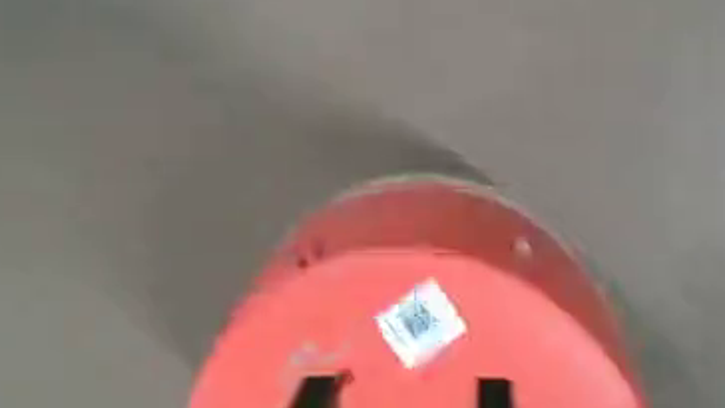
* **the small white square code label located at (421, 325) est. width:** 27 millimeters.
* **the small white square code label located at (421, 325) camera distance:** 269 millimeters.
